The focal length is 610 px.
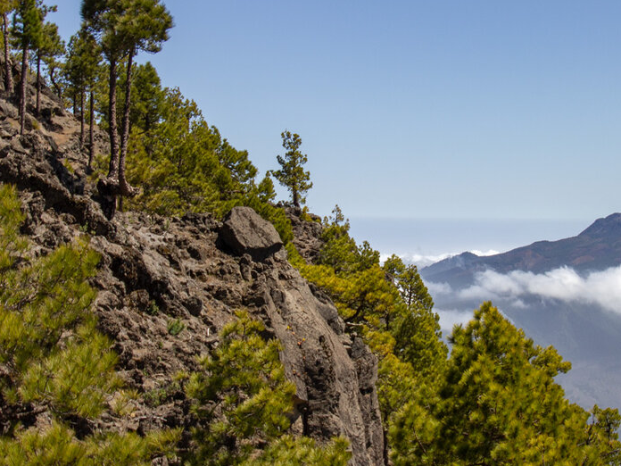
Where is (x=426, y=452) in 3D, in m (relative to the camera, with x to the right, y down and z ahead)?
(2.80, 5.23, 14.24)

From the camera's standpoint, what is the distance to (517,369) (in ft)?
48.0

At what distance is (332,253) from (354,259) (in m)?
1.70

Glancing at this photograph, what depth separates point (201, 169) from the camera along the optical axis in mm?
36719

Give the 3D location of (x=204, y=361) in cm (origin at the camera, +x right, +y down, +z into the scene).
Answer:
(-185, 230, 1121)

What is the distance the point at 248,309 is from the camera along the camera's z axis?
19.7 meters

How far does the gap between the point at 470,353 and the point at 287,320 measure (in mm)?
6551

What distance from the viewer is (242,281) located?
21.6m

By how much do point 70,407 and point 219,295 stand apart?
12198 millimetres

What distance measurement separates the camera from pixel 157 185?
1076 inches

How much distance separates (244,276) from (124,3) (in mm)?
12247

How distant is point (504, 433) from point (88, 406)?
9.49 metres

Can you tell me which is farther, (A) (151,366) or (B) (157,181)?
(B) (157,181)

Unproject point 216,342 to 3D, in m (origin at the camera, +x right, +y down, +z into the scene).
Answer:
(-2.51, 3.01, 17.14)

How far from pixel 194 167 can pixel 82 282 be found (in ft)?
88.8

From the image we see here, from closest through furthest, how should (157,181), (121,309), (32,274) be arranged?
(32,274)
(121,309)
(157,181)

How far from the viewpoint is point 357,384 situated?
2071cm

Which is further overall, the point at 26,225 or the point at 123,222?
the point at 123,222

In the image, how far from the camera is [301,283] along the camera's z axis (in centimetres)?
2295

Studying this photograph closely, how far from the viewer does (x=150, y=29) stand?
25.5 metres

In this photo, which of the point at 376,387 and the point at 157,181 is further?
the point at 157,181

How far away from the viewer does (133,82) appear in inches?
1715

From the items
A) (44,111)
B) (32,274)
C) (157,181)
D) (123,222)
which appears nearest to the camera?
(32,274)
